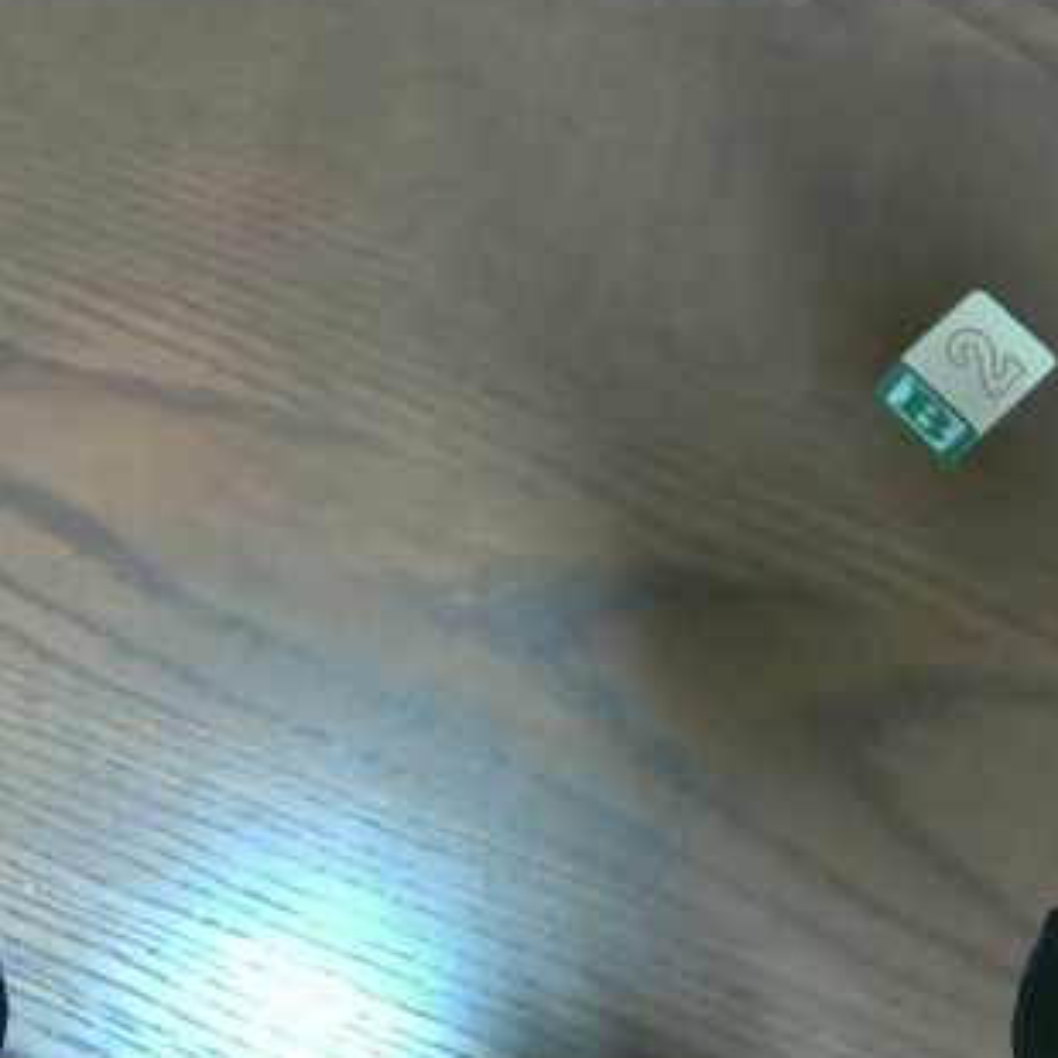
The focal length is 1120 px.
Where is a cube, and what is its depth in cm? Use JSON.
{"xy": [974, 368], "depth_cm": 29.6}
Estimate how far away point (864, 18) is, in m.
0.348
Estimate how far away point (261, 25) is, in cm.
36.0
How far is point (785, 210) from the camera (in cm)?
33.9
